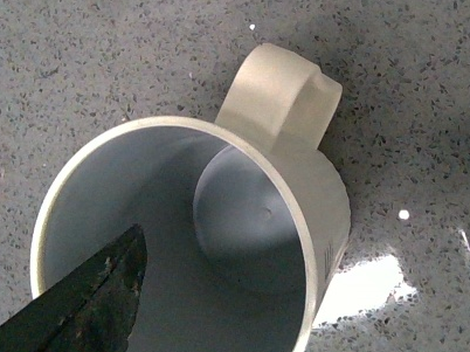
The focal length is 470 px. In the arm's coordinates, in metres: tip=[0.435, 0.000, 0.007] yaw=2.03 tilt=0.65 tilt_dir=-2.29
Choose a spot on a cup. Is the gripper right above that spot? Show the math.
Cup: at (235, 197)
Spot straight below the gripper: (375, 200)
Offset right in the picture ≈ -0.064 m
Offset up in the picture ≈ -0.001 m
Picture right, in the arm's axes = (cos(yaw), sin(yaw)) = (cos(2.03), sin(2.03)) = (-0.443, 0.896)
Picture up, in the arm's axes = (-sin(yaw), cos(yaw)) = (-0.896, -0.443)
Move = offset right · picture right + offset up · picture up = -0.064 · (-0.443, 0.896) + (-0.001) · (-0.896, -0.443) = (0.029, -0.057) m
New position = tip + move = (0.435, 0.000) + (0.029, -0.057) = (0.464, -0.057) m
Distance to move = √(0.029² + (-0.057)²) = 0.064 m
Lined up (within 0.02 m)? 0.064 ≥ 0.02, so no
